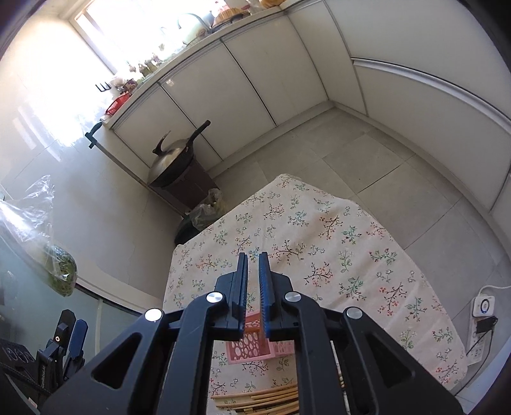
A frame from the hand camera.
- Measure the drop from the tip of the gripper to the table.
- The drop is 24.9 centimeters.
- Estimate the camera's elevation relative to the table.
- It's 35.7 centimeters up.
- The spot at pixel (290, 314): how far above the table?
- It's 27.9 centimeters up.
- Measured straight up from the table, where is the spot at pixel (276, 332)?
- It's 28.5 centimeters up.
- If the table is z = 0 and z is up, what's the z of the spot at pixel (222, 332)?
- It's 29.5 centimeters up.
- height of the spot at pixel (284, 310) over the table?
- It's 27.9 centimeters up.
